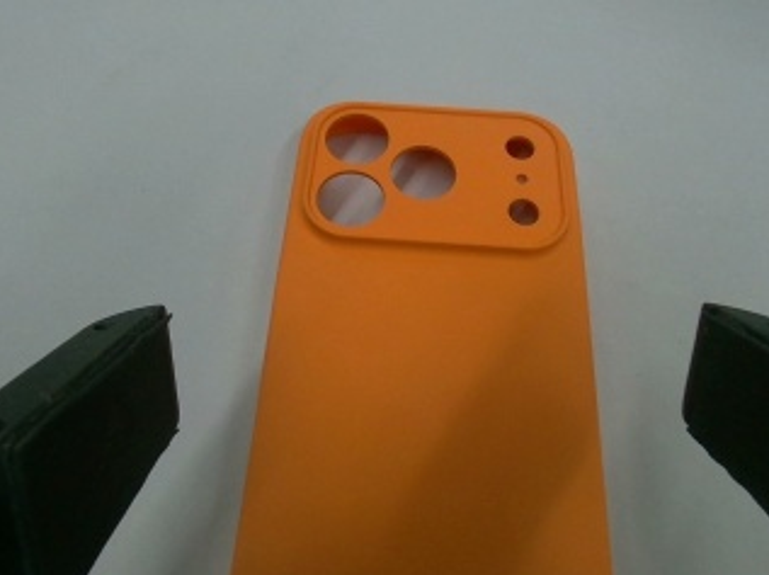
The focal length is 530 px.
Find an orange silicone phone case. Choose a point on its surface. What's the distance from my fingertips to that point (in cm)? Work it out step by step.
Where the fingertips would meet: at (418, 326), depth ≈ 11.4 cm
Orange silicone phone case: at (425, 464), depth ≈ 11.2 cm
Ahead = object depth - fingertip depth = 11.2 - 11.4 = -0.2 cm
Right of the fingertips ≈ 0.1 cm
Down from the fingertips ≈ 2.9 cm
Distance = √(ahead² + right² + down²) = √((-0.2)² + 0.1² + 2.9²) = 2.9 cm
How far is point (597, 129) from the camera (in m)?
0.162
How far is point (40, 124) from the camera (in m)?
0.161
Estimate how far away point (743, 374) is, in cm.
7.9
